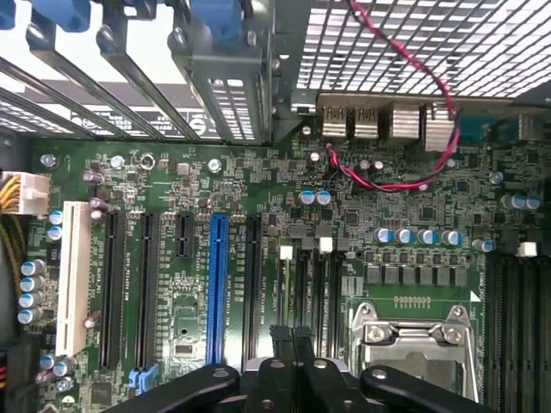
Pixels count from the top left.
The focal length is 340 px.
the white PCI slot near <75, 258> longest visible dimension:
85 millimeters.
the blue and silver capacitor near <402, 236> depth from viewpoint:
197 millimeters.
